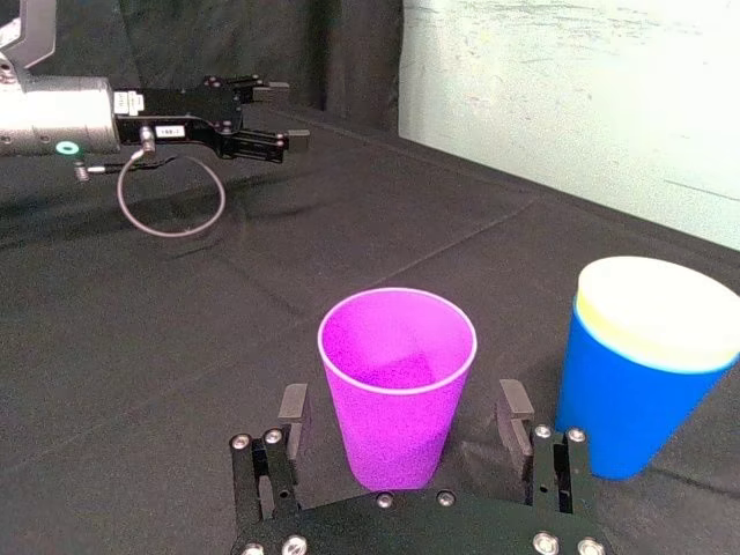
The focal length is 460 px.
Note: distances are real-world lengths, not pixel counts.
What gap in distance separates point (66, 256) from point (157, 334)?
6.27 inches

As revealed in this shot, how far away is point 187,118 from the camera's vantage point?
0.359m

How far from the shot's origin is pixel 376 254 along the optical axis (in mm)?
396

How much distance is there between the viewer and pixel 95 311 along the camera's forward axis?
1.074ft

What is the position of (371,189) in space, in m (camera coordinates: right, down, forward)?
(-0.003, -0.108, 0.513)

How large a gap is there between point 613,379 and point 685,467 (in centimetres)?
9.1

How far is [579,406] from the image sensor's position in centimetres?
20.4

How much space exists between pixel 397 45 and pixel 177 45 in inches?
14.78

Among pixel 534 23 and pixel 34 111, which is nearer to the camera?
pixel 34 111

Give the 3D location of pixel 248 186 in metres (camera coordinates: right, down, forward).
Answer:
(-0.144, -0.112, 0.518)

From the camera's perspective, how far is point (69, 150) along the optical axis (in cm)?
34.3

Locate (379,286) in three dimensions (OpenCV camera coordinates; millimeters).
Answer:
(4, 1, 355)

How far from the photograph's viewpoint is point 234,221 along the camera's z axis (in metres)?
0.448

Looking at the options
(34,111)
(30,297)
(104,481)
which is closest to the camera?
(104,481)

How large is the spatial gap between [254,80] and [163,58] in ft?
1.332

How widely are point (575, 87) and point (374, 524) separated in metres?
0.772

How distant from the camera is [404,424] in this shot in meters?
0.170

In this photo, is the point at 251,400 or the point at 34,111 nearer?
the point at 251,400

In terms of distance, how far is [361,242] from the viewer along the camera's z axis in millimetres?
413

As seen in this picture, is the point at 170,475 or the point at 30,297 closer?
the point at 170,475

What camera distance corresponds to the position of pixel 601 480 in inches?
8.59

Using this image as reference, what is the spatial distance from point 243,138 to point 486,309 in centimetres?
23.5

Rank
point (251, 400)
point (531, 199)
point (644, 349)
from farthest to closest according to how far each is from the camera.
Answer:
1. point (531, 199)
2. point (251, 400)
3. point (644, 349)
